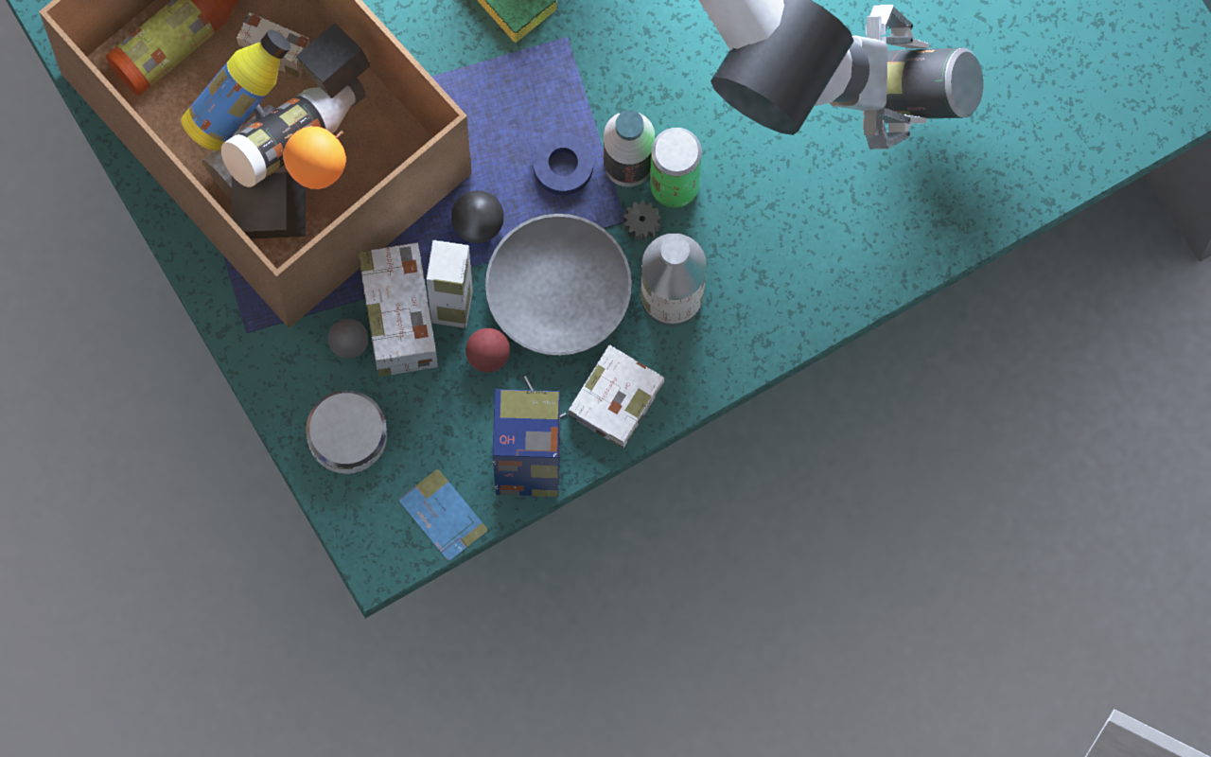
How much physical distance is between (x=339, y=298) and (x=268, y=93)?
0.794 feet

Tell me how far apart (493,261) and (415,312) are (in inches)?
4.48

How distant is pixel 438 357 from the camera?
5.349 meters

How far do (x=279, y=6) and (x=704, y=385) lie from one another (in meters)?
0.625

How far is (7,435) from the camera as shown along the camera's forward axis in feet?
19.674

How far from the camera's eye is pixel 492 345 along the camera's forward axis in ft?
17.400

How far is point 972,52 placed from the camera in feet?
17.362

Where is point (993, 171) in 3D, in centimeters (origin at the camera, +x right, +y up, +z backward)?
(42.0, 22.3, -539.9)

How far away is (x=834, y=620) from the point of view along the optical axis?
19.513ft

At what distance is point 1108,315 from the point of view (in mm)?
6036

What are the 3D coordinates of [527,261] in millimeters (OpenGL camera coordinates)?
(-84, 125, -5365)

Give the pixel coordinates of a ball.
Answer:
(477, 217)

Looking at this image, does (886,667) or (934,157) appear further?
(886,667)

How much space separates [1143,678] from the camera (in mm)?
5932

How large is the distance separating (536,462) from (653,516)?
839 millimetres

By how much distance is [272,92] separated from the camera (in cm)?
541.1

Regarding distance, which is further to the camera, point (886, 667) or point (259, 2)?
point (886, 667)
